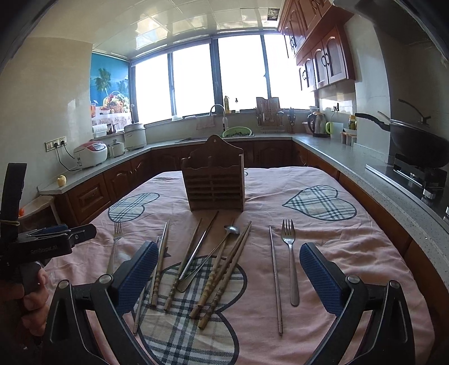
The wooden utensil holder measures 150 millimetres across.
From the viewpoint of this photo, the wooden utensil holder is 405 millimetres away.
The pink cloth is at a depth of 250 millimetres.
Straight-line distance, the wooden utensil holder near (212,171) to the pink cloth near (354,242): 345 millimetres.
